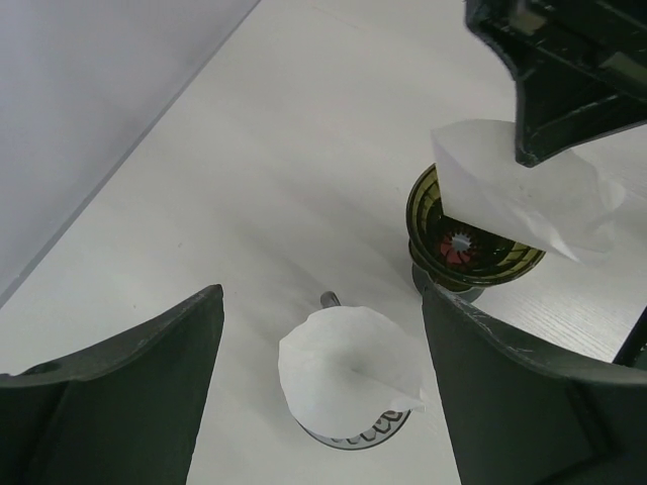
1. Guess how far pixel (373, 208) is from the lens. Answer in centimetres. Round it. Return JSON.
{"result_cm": 53}
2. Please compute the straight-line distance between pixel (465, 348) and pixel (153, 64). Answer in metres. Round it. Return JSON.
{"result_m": 0.65}
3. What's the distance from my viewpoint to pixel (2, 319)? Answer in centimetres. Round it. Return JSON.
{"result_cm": 59}
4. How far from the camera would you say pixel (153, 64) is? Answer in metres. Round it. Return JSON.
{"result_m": 0.60}
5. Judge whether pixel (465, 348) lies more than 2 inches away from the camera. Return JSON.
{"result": true}
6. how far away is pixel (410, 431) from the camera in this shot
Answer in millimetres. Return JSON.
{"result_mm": 450}
